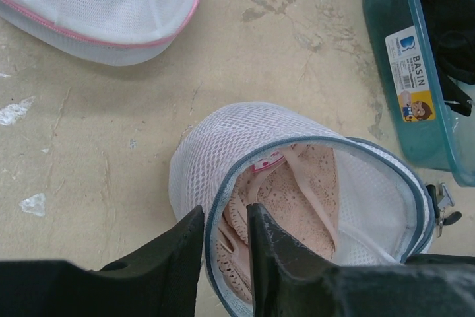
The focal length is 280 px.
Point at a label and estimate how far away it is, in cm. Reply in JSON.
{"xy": [416, 107], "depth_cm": 38.9}
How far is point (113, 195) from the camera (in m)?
0.240
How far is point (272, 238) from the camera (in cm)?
9.9
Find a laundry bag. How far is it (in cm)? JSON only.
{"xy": [340, 193], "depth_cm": 25.8}
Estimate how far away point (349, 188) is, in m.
0.251
